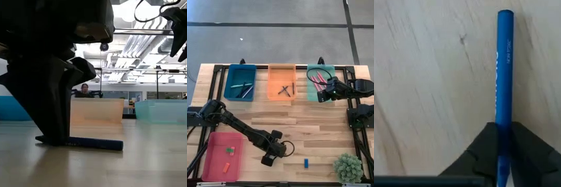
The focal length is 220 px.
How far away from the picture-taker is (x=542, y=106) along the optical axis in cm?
9.7

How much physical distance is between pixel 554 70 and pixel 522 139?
1.43 inches

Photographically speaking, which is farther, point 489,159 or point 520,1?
point 520,1

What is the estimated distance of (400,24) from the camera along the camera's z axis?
0.101 metres

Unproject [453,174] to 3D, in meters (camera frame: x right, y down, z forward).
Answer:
(-0.004, 0.022, 0.060)

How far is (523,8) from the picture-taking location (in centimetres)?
9.5

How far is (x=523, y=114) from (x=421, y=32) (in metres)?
0.060

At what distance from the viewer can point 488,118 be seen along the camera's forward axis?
0.326 feet

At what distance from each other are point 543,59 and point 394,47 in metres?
0.068

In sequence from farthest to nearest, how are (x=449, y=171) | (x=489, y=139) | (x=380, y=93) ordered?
(x=380, y=93) > (x=489, y=139) > (x=449, y=171)

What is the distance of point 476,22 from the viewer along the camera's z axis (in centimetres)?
9.8

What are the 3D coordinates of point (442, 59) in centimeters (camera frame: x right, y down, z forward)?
(-1.1, -1.6, 10.0)

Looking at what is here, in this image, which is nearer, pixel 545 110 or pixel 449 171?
pixel 449 171

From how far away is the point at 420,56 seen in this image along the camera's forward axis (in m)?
0.101

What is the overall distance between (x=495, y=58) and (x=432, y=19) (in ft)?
0.110

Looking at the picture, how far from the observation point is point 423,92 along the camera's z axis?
0.102 m

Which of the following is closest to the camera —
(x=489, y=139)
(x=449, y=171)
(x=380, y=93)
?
(x=449, y=171)

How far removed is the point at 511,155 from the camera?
0.089 metres

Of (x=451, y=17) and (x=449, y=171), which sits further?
(x=451, y=17)

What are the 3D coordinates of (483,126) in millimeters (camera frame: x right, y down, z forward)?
(7, 15, 100)

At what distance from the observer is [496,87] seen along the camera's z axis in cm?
9.4

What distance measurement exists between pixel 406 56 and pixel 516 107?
0.055m
